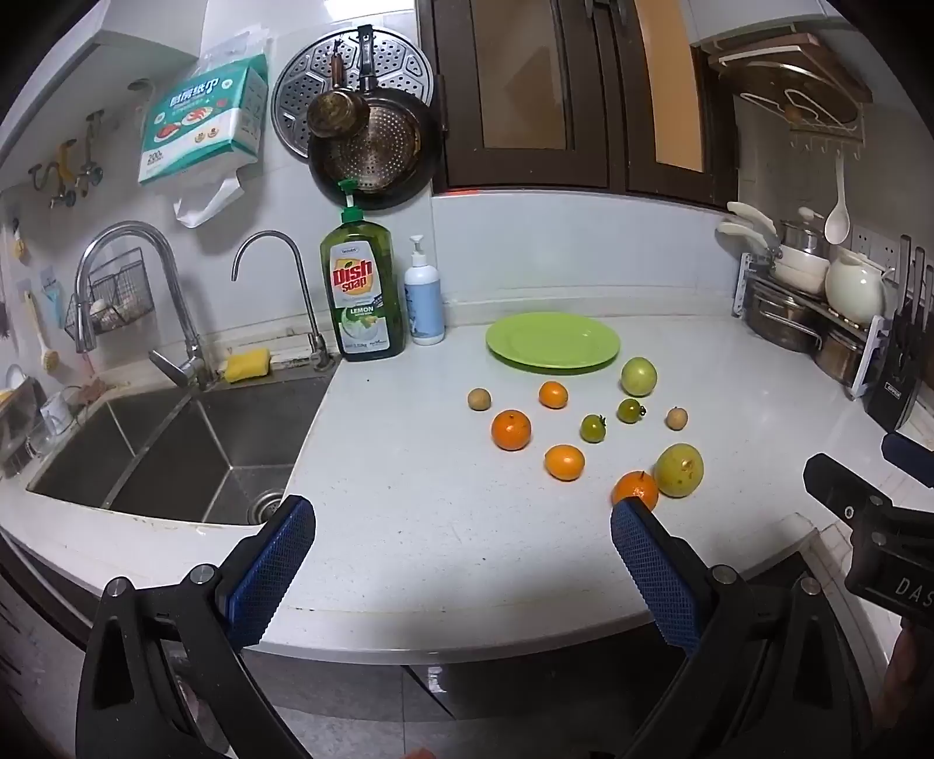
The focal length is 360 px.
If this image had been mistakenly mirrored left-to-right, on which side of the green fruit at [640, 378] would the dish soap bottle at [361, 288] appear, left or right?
Right
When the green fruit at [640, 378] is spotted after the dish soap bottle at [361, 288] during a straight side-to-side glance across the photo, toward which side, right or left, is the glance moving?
Right
